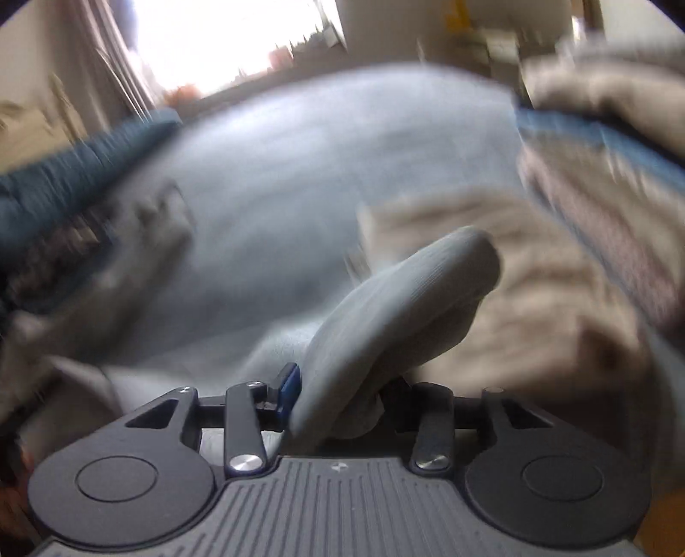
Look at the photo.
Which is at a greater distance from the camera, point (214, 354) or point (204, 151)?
point (204, 151)
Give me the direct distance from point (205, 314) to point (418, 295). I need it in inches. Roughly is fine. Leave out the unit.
13
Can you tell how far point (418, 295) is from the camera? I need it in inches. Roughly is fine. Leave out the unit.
3
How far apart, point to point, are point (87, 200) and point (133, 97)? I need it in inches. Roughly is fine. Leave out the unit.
50
